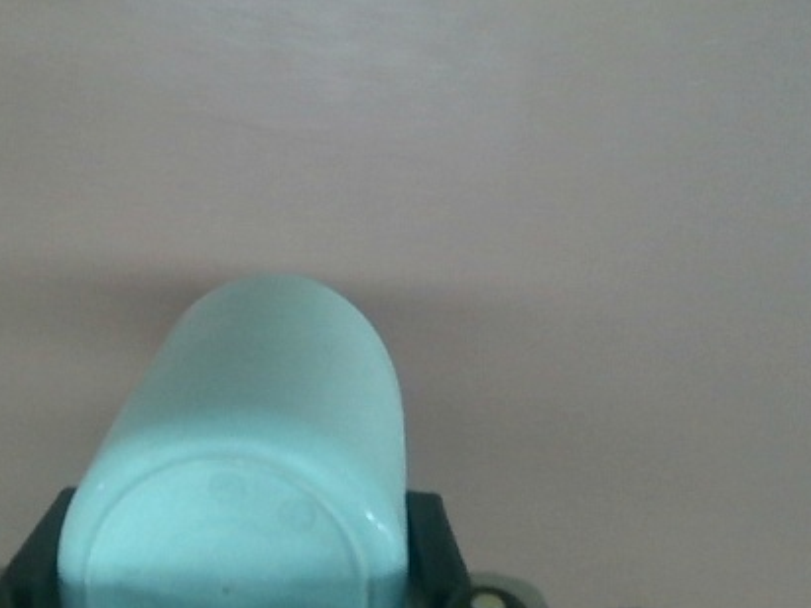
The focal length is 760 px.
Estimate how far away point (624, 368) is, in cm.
35.2
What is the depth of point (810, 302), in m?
0.347
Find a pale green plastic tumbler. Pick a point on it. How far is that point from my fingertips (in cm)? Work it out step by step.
Where the fingertips would meet: pixel (256, 528), depth ≈ 16.4 cm
Pale green plastic tumbler: pixel (233, 538), depth ≈ 11.4 cm
Ahead = object depth - fingertip depth = 11.4 - 16.4 = -5.0 cm
Right of the fingertips ≈ 0.0 cm
Down from the fingertips ≈ -1.7 cm
Straight-line distance = √(ahead² + right² + down²) = √((-5.0)² + 0.0² + (-1.7)²) = 5.3 cm
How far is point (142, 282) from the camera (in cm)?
34.9
